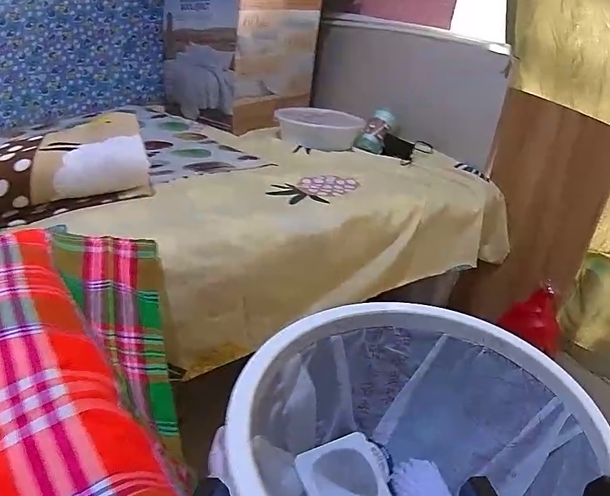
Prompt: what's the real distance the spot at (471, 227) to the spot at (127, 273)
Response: About 67.3 cm.

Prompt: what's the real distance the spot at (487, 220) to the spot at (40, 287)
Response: About 87.0 cm.

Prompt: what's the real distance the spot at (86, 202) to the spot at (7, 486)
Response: About 57.4 cm.

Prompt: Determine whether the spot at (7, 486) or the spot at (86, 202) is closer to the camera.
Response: The spot at (7, 486).

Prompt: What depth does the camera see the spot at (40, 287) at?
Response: About 30.0 cm.

